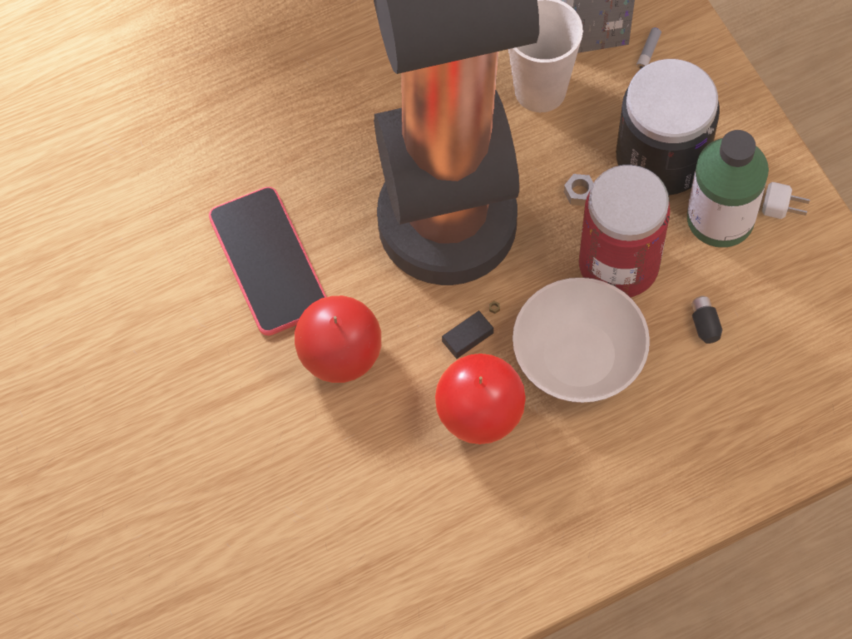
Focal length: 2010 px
### From where this photo was taken, how far away is the plug at (x=706, y=320)? In cm, please. Roughly is fine. Don't use digits.
One hundred eighty centimetres

### How far back from the lens is the cup at (x=550, y=75)? In cm, please. Roughly is fine. Don't use digits.
One hundred eighty-four centimetres

### Depth to the spot at (x=190, y=151), please. In cm, please. Roughly is fine. Don't use digits.
One hundred ninety-one centimetres

### What's the length of the vector from the spot at (x=648, y=479) to the plug at (x=706, y=320)? In cm, please. Roughly is fine. Don't use digits.
Sixteen centimetres

### the depth at the spot at (x=648, y=479)? In cm, please. Roughly is fine. Don't use digits.
One hundred seventy-six centimetres

### How far does the camera sit from the nut at (x=576, y=182)? In cm, please. Roughly is fine. Don't use digits.
One hundred eighty-eight centimetres

### Quick check: how far is the battery at (x=649, y=47) from the nut at (x=576, y=182)? In cm, please. Roughly is fine. Don't use digits.
Sixteen centimetres

